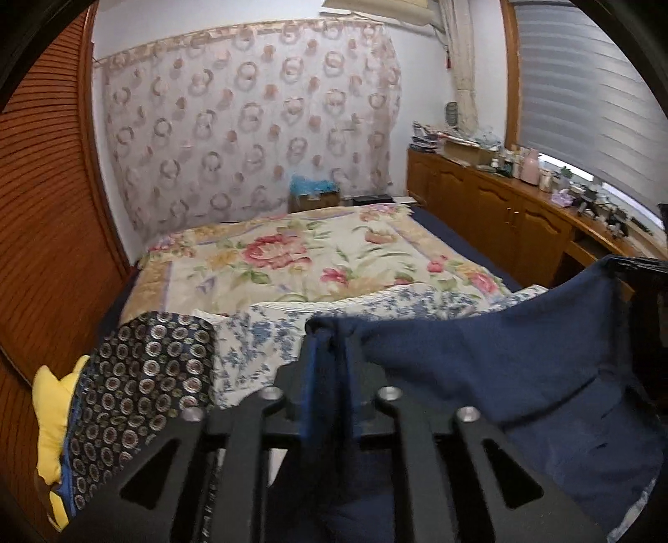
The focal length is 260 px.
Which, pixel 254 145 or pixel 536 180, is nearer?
pixel 536 180

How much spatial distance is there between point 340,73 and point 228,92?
2.679 feet

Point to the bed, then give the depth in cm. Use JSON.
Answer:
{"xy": [292, 259], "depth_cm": 96.7}

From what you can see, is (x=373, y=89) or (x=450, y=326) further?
(x=373, y=89)

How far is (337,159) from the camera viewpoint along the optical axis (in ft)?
6.033

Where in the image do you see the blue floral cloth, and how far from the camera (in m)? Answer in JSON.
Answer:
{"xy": [259, 338], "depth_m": 0.543}

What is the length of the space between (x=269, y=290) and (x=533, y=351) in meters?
0.753

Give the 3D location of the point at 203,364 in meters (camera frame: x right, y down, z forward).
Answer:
(-0.116, 0.078, 0.205)

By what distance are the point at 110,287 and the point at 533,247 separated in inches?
79.60

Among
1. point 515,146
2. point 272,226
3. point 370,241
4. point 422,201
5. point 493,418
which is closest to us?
point 493,418

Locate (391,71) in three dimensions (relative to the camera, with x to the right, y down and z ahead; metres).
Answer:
(0.476, -1.637, 1.504)

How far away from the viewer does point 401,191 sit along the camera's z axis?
2181mm

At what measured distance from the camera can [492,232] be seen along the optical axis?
1.357 metres

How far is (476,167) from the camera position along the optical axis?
137.3 cm

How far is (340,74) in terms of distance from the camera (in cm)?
145.5

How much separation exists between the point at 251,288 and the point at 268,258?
0.637 feet

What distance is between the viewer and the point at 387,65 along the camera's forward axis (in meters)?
1.469

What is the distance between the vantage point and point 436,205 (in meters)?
1.855

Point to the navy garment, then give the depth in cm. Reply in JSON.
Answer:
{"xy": [501, 355], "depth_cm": 14.1}

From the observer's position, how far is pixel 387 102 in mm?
1639
